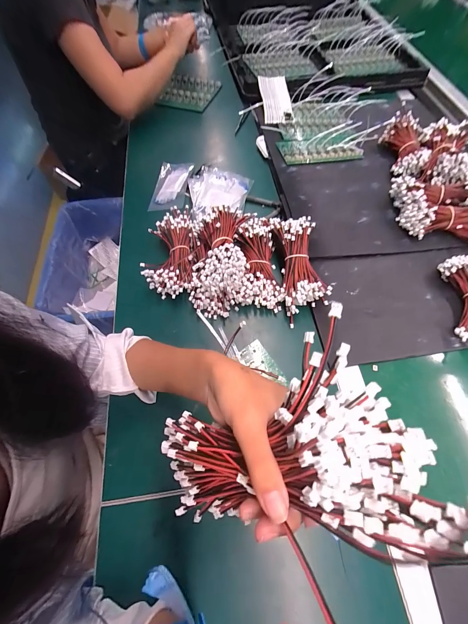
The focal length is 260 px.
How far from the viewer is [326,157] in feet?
1.956

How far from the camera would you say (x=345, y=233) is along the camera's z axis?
0.504 meters

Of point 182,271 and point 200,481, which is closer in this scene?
point 200,481

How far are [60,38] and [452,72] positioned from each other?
1.541 m

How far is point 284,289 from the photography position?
44.1 cm

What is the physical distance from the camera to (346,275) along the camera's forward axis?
1.543ft

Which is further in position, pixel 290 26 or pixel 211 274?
pixel 290 26

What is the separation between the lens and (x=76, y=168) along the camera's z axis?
0.770m

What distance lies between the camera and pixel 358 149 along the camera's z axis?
607 millimetres

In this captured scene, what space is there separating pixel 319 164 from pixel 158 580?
0.701 meters

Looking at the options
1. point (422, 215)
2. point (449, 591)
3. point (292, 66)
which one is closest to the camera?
point (449, 591)

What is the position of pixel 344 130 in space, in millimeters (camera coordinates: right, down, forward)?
(246, -405, 583)

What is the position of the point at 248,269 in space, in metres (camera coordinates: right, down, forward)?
(0.024, -0.072, 0.438)

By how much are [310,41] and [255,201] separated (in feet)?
2.001

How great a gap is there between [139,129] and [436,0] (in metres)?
1.432

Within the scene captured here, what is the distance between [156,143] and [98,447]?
2.575 ft

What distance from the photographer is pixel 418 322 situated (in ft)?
1.430

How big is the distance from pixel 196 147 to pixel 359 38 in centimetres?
60.3

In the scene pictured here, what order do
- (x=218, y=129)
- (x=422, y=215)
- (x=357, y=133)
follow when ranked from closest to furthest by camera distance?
1. (x=422, y=215)
2. (x=357, y=133)
3. (x=218, y=129)

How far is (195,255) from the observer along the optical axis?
1.535ft

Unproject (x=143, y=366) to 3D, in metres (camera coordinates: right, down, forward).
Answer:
(-0.110, 0.066, 0.318)

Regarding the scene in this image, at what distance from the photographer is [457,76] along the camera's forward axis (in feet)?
3.754

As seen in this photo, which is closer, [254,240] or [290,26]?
[254,240]
